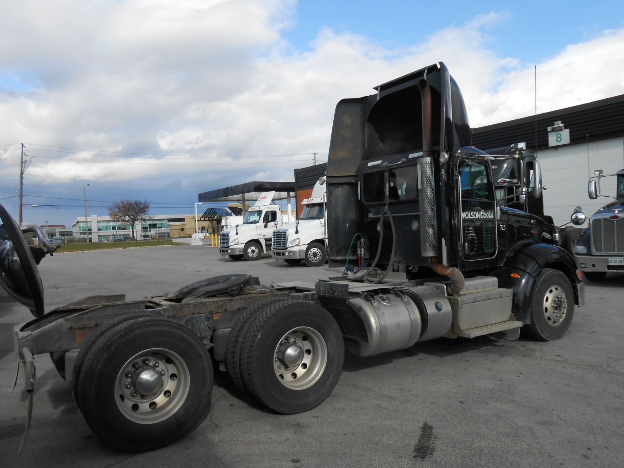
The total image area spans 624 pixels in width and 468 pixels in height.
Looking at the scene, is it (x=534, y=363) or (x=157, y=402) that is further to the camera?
(x=534, y=363)

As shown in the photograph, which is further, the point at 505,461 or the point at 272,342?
the point at 272,342

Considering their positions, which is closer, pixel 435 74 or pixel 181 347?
pixel 181 347

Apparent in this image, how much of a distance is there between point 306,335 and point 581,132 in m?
18.5

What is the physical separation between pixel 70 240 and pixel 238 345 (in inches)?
3217

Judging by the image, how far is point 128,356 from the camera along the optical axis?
3.50m

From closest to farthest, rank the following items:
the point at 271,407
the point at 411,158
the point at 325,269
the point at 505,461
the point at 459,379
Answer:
the point at 505,461, the point at 271,407, the point at 459,379, the point at 411,158, the point at 325,269

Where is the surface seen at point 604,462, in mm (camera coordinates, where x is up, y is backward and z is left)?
(-1556, -3333, -1990)

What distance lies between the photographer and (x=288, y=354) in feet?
14.2

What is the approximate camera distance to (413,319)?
17.2 ft

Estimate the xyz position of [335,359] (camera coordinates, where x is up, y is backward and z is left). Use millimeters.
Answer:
(-1166, -4563, -219)

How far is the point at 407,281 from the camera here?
611 centimetres

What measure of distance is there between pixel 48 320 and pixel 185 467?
6.04 feet

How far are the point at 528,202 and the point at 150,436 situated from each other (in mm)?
6358

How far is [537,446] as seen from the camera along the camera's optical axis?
11.8 ft

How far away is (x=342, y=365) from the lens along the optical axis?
4.57 m

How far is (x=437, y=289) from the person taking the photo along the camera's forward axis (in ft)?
18.7

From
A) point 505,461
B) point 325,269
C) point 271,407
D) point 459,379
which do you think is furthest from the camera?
point 325,269

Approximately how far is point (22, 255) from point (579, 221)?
965 cm

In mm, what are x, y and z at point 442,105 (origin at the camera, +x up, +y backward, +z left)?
(1486, -5685, -1509)

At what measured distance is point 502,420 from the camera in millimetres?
4088

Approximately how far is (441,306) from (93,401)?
3671 mm

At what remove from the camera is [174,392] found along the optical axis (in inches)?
149
